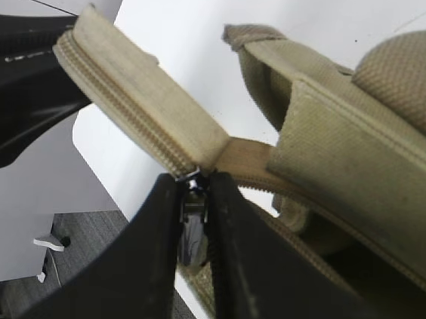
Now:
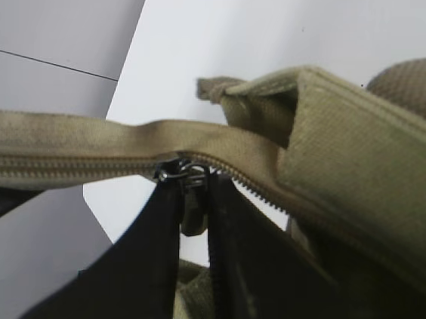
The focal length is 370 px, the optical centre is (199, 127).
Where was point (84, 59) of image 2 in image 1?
[77, 0]
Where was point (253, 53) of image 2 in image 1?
[258, 6]
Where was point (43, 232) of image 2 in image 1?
[29, 172]
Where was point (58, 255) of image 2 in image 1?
[43, 194]
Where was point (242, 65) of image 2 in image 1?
[246, 18]
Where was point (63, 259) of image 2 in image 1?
[47, 198]
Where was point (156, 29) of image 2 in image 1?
out of view
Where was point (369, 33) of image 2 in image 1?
out of view
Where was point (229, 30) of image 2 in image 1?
out of view
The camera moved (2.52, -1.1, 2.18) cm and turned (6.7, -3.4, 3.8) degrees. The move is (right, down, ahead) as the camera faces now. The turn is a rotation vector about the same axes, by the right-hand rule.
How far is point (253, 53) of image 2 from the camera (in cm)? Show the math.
Same point in image 1: (258, 6)
Lens distortion: small
Corrected for the turn = (258, 6) rotated by (-6.7, 3.4, -3.8) degrees = (272, 47)
Shift in x = 272 - 253 = 19 px
Pixels from centre = 272 - 199 = 73 px
Depth = (focal length * move right - pixels from centre * move ahead) / shift = (370 * 2.52 - 73 * 2.18) / 19 = (932.4 - 159.14) / 19 = 773.26 / 19 = 40.7 cm
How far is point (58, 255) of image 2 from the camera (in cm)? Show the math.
Same point in image 1: (43, 194)
Lens distortion: small
Corrected for the turn = (43, 194) rotated by (-6.7, 3.4, -3.8) degrees = (70, 247)
Shift in x = 70 - 58 = 12 px
Pixels from centre = 70 - 199 = -129 px
Depth = (focal length * move right - pixels from centre * move ahead) / shift = (370 * 2.52 - (-129) * 2.18) / 12 = (932.4 - (-281.22)) / 12 = 1213.62 / 12 = 101.1 cm
